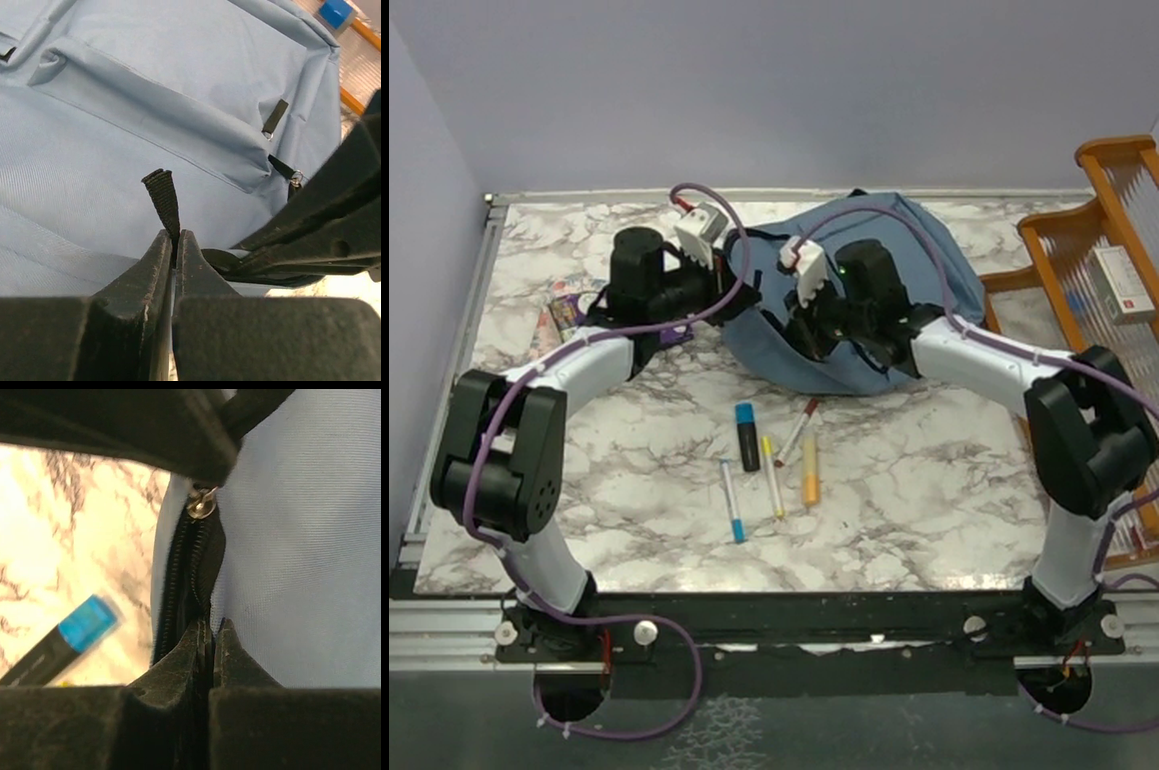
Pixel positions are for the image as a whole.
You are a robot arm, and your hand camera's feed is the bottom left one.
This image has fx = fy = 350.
the blue-capped marker seen at (60, 643) camera range	247mm
distant one of point (147, 653), the metal slider seen at (201, 507)	point (147, 653)
deeper of point (156, 422) and point (343, 439)	point (343, 439)
point-to-point distance the metal slider seen at (201, 507)–the blue-capped marker seen at (60, 643)	178mm
point (147, 653) → point (335, 534) length	152mm
range to point (354, 661)	193mm
